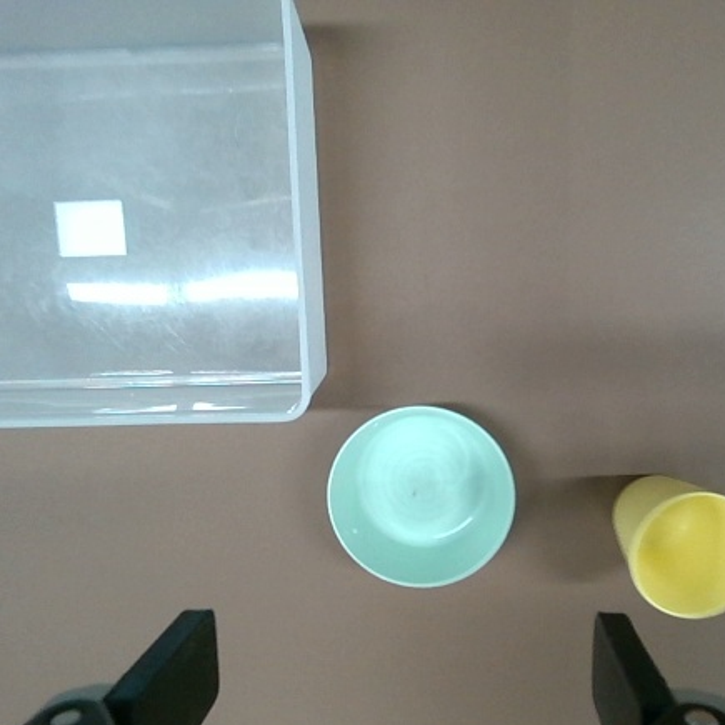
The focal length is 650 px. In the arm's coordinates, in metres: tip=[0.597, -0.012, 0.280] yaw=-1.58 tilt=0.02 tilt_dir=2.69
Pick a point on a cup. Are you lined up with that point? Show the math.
Cup: pixel (694, 549)
Spot straight below the gripper: (435, 451)
Gap right in the image ~ 0.175 m
Gap up in the image ~ -0.067 m
Image right, in the arm's axes = (cos(yaw), sin(yaw)) = (cos(-1.58), sin(-1.58)) = (-0.009, -1.000)
Image up, in the arm's axes = (-sin(yaw), cos(yaw)) = (1.000, -0.009)
Move = gap right * image right + gap up * image up = 0.175 * (-0.009, -1.000) + (-0.067) * (1.000, -0.009) = (-0.069, -0.174) m
Target = tip + move = (0.597, -0.012) + (-0.069, -0.174) = (0.528, -0.186) m
Distance to move = sqrt((-0.069)**2 + (-0.174)**2) = 0.187 m
Lined up (within 0.02 m)? 0.187 >= 0.02, so no
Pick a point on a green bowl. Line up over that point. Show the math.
Green bowl: pixel (419, 479)
Spot straight below the gripper: (435, 451)
Gap right in the image ~ -0.012 m
Gap up in the image ~ -0.020 m
Image right, in the arm's axes = (cos(yaw), sin(yaw)) = (cos(-1.58), sin(-1.58)) = (-0.009, -1.000)
Image up, in the arm's axes = (-sin(yaw), cos(yaw)) = (1.000, -0.009)
Move = gap right * image right + gap up * image up = -0.012 * (-0.009, -1.000) + (-0.020) * (1.000, -0.009) = (-0.020, 0.012) m
Target = tip + move = (0.597, -0.012) + (-0.020, 0.012) = (0.577, 0.000) m
Distance to move = sqrt((-0.020)**2 + 0.012**2) = 0.023 m
Lined up before moving (within 0.02 m)? 0.023 >= 0.02, so no
